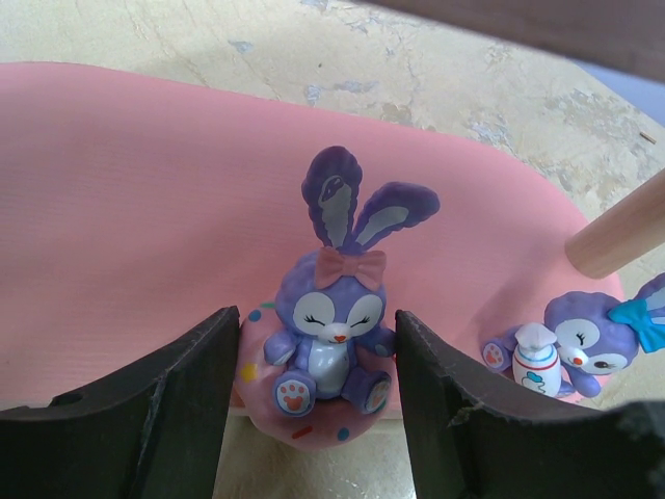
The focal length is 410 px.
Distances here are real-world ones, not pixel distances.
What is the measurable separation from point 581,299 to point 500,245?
0.247ft

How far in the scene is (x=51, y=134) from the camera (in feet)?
0.627

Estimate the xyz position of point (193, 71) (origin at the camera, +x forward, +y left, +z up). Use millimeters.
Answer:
(283, 102, 128)

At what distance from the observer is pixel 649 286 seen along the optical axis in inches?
5.59

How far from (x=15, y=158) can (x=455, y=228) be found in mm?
218

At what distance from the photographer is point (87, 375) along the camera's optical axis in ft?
0.470

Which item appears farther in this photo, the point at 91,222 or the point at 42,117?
the point at 42,117

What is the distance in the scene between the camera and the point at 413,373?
0.368 ft

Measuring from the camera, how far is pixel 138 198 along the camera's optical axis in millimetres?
186

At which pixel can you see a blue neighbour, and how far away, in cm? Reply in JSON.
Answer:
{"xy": [583, 349], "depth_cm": 15.5}

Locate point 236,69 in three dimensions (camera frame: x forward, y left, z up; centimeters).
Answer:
(29.6, 7.6, 13.5)

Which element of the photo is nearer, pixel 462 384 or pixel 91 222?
pixel 462 384

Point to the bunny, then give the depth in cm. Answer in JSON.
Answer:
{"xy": [329, 322], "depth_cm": 12.3}

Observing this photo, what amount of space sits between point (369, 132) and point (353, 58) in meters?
0.129

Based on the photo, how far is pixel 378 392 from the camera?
0.133 metres

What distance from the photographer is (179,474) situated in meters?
0.089

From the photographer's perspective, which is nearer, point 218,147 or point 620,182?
point 218,147

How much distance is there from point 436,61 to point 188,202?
0.291 m

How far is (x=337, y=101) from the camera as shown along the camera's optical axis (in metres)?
0.306
